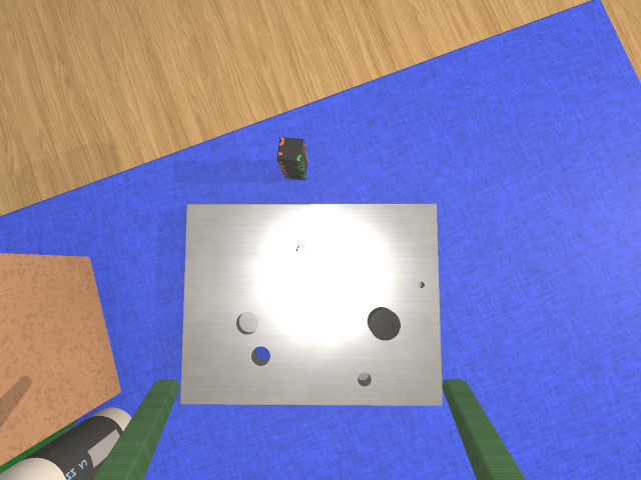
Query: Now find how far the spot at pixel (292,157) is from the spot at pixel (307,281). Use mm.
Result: 96 mm
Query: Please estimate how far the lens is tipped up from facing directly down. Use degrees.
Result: 5 degrees
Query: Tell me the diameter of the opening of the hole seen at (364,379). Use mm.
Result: 11 mm
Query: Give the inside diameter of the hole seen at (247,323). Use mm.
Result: 18 mm
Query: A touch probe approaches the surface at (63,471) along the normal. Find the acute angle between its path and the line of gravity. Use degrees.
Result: 89 degrees
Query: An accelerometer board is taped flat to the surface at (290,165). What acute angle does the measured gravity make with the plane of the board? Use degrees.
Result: 1 degree
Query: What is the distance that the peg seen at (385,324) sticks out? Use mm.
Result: 15 mm
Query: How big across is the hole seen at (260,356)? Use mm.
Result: 15 mm
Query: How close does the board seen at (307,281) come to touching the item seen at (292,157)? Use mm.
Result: 23 mm
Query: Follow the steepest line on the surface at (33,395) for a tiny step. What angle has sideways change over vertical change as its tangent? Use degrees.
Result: 0 degrees
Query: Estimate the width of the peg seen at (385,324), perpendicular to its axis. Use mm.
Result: 23 mm
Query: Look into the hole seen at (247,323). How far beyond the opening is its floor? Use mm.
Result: 9 mm
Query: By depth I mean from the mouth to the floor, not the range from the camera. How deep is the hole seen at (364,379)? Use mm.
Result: 14 mm
